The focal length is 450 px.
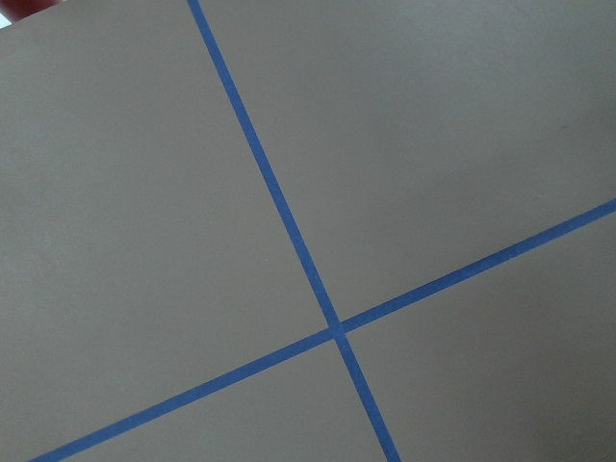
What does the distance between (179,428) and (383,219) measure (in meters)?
0.247

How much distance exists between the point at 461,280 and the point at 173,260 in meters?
0.251

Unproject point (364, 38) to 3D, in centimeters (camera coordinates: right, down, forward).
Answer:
(5.3, -18.4, 42.4)

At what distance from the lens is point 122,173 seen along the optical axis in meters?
0.412

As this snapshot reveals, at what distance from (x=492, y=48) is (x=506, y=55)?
15 mm

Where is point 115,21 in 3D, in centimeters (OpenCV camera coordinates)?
(-18.9, -20.8, 43.8)

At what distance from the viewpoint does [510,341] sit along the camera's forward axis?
37.4 centimetres

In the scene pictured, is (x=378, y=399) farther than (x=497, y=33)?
No

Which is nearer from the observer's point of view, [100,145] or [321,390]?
[321,390]

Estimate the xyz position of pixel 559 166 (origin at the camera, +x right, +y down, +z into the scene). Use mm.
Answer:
(222, -59, 395)

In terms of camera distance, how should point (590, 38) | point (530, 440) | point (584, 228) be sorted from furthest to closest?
point (590, 38) → point (584, 228) → point (530, 440)

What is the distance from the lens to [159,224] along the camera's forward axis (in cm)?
40.2

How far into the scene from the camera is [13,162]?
418mm

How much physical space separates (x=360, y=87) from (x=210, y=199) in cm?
17.3

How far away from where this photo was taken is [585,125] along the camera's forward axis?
0.401 meters

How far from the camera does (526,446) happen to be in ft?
1.181

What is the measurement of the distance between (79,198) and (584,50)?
485mm

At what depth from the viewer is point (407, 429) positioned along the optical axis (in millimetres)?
366

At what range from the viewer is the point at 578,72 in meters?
0.409

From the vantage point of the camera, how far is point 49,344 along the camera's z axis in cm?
38.9

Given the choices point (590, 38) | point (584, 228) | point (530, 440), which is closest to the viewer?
point (530, 440)

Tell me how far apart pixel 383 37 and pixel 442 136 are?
4.38 inches

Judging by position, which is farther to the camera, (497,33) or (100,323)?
(497,33)
